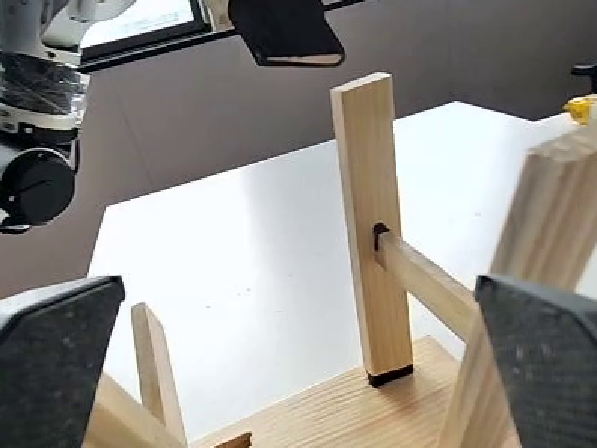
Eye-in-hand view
[request] Distance from camera: which is greater, the spot at 255,225 or the spot at 353,403?
[reply] the spot at 255,225
[request] If I drew a straight line from the spot at 317,380 to the spot at 255,225, how long would it be?
[reply] 33.6 cm
[request] camera to the spot at 365,299 distance pls
[reply] 31.4 cm
[request] Going by depth from the camera, is the spot at 388,157 the nearer one relative to the spot at 498,282?
[reply] no
[request] How far does the camera sit from the spot at 8,444?
[reply] 6.4 cm
[request] Estimate how far from the lens the spot at 317,380 is.
[reply] 39.3 cm
[request] Distance, the spot at 8,444 to the spot at 388,157?
[reply] 24.1 cm
